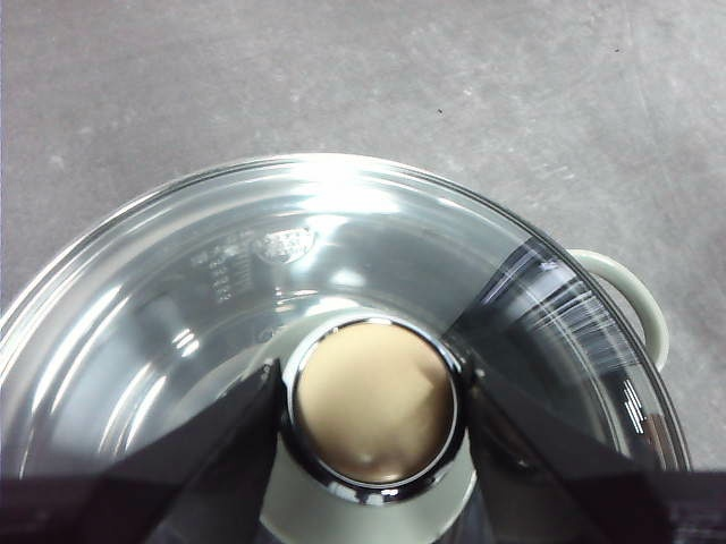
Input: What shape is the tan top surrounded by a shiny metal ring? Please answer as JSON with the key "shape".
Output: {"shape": "round"}
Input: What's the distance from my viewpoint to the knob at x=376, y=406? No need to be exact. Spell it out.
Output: One hundred eighteen millimetres
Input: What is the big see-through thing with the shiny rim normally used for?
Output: It is a lid, normally used to cover a pot or pan while cooking.
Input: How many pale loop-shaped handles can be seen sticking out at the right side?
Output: Just one.
